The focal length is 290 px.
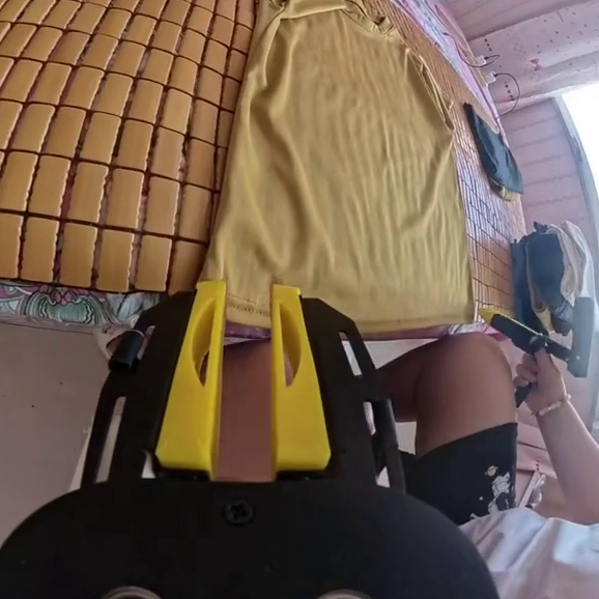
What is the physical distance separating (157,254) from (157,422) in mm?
154

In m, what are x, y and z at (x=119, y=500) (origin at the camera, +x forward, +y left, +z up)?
(0.043, 0.034, -0.041)

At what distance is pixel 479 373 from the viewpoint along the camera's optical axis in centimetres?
51.8

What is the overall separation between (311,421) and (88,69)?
0.280 meters

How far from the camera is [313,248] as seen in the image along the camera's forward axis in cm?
27.8

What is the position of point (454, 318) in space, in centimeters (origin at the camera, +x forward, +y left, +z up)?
(49.6, -28.2, -3.6)

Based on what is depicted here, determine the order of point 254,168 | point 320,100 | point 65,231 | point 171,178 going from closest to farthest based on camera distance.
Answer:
point 65,231
point 171,178
point 254,168
point 320,100

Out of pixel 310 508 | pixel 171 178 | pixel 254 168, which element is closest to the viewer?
pixel 310 508

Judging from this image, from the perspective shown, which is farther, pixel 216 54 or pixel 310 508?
pixel 216 54

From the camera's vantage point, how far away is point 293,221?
0.265 metres

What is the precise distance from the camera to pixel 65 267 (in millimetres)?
151

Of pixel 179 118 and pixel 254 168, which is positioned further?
pixel 254 168

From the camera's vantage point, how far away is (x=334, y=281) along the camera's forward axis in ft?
0.979

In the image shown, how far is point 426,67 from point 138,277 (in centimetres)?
82.8

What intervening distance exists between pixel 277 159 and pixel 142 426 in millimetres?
260

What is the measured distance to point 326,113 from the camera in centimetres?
31.3

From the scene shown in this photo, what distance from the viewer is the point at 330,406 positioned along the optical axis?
0.251 ft

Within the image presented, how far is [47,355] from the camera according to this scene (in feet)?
1.704

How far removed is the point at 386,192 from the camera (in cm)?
37.0

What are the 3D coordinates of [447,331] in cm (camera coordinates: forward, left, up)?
(56.4, -30.4, -6.6)

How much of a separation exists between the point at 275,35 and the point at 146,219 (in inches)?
11.73

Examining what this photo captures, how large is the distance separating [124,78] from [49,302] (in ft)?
0.628

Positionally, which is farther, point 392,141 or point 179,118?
point 392,141
